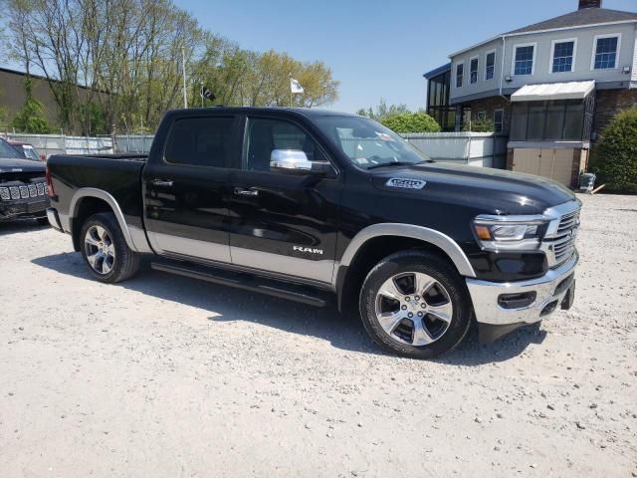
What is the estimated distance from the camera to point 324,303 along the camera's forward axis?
411cm

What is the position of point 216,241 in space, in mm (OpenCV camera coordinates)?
(-956, 23, 4684)

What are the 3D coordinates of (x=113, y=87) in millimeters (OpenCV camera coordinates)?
(-15926, -11819, 38906)

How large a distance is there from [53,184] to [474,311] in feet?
16.8

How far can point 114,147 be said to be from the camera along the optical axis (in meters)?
27.6

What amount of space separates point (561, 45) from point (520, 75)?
2.25 m

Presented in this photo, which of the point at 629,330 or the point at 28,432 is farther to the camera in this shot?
the point at 629,330

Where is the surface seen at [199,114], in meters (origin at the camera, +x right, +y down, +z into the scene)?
(-1.18, -1.24, 4.94)

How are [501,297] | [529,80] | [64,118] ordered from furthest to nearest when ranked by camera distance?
[64,118] → [529,80] → [501,297]

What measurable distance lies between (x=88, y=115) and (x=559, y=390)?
4316 cm

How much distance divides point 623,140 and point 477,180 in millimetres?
17935

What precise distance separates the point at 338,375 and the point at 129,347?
1744 millimetres

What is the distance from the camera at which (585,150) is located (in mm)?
20641

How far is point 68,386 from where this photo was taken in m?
3.44

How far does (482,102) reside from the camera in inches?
1160

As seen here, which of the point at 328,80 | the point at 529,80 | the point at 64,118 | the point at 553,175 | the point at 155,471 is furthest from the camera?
the point at 328,80

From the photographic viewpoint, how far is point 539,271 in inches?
138

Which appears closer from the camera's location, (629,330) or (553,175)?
(629,330)

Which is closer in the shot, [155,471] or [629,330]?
[155,471]

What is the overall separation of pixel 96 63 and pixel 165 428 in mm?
39730

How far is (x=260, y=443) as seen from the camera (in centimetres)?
283

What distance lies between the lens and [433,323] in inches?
150

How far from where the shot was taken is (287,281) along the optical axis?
440 centimetres
